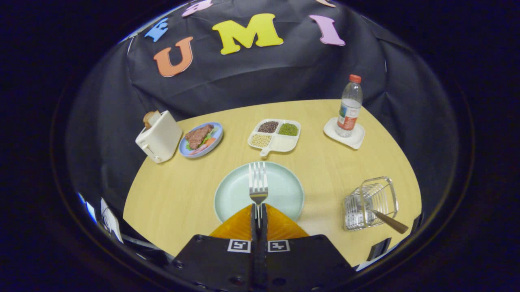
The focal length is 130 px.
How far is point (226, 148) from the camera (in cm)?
43.8
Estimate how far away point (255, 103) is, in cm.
78.5
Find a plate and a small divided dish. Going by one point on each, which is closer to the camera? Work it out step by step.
Plate: pixel (286, 197), depth: about 26.5 cm
Small divided dish: pixel (280, 143), depth: about 39.6 cm
Depths: 26.5 < 39.6
Closer: plate
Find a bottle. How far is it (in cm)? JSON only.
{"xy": [352, 93], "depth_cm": 25.6}
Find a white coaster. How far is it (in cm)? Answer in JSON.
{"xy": [352, 141], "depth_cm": 34.7}
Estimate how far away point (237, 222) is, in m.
0.10
